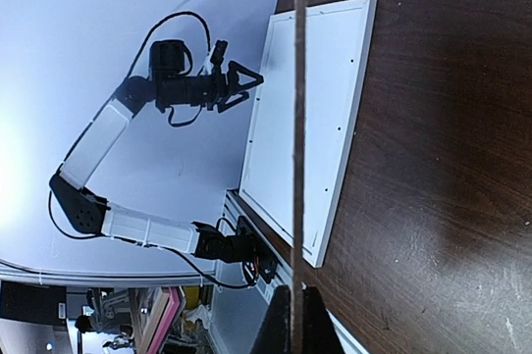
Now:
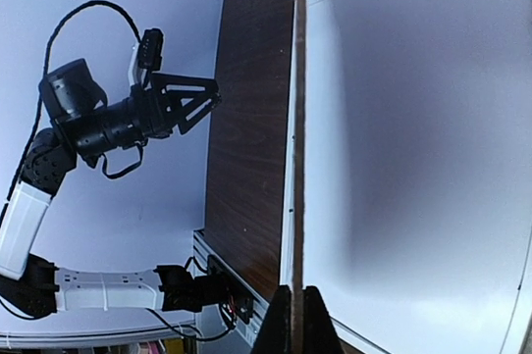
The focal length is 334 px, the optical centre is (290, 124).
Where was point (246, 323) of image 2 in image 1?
[267, 282]
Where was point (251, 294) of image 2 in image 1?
[276, 258]
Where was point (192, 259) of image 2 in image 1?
[223, 219]
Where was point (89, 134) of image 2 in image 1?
moved
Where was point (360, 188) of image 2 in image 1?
[391, 190]
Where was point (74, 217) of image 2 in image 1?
[118, 168]
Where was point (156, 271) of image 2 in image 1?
[192, 223]
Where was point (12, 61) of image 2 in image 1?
[71, 19]
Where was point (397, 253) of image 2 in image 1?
[411, 250]
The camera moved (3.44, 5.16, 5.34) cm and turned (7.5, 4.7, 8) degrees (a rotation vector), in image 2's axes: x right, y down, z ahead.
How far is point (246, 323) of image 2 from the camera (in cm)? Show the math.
Same point in image 1: (267, 282)
Lens distortion: too large to triangulate
Estimated depth ≈ 54.7 cm
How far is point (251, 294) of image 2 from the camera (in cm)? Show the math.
Same point in image 1: (276, 258)
Lens distortion: too large to triangulate
Estimated depth ≈ 54.4 cm
